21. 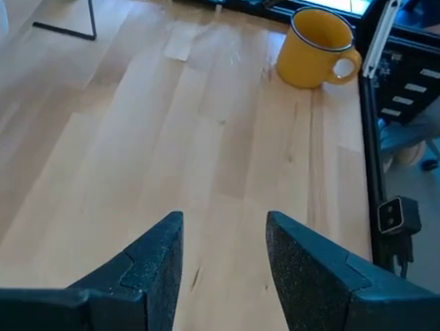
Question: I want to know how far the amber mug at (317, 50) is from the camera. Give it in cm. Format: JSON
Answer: {"value_cm": 53.9}

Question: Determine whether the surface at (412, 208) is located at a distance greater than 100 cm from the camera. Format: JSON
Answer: {"value": false}

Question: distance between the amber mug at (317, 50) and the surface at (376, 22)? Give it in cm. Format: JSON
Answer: {"value_cm": 22.5}

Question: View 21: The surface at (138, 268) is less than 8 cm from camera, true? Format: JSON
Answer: {"value": true}

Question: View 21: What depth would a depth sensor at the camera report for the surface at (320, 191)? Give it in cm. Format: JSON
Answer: {"value_cm": 50.1}

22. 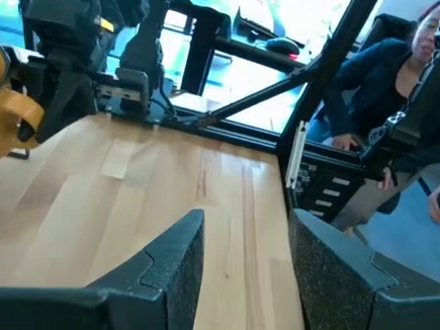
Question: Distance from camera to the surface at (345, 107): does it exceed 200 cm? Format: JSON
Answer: {"value": false}

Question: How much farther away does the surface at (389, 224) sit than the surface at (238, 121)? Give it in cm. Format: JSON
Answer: {"value_cm": 129.6}

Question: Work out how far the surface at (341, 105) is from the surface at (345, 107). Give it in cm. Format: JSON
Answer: {"value_cm": 2.0}

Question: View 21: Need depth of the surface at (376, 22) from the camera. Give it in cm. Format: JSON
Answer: {"value_cm": 67.0}

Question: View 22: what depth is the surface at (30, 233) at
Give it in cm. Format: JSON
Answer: {"value_cm": 48.5}

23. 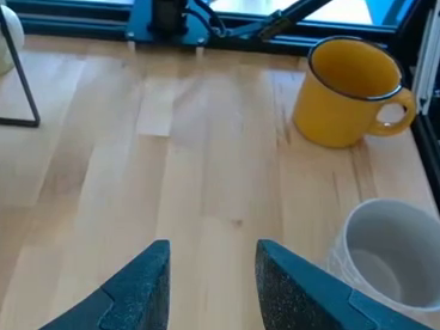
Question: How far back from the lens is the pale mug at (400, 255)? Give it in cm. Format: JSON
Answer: {"value_cm": 40.1}

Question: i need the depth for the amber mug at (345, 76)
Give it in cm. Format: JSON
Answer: {"value_cm": 53.1}

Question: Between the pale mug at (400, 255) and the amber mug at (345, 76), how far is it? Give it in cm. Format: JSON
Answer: {"value_cm": 24.3}

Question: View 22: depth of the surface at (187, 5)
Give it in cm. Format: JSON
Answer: {"value_cm": 103.6}

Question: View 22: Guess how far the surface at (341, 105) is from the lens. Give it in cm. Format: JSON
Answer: {"value_cm": 149.5}

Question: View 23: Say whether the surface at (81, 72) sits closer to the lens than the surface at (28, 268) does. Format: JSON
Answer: {"value": false}

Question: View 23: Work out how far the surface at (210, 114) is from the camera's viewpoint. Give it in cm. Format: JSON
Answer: {"value_cm": 54.5}

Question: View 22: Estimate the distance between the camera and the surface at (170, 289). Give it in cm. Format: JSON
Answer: {"value_cm": 6.0}

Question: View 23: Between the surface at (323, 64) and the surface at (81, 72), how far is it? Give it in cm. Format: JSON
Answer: {"value_cm": 34.1}

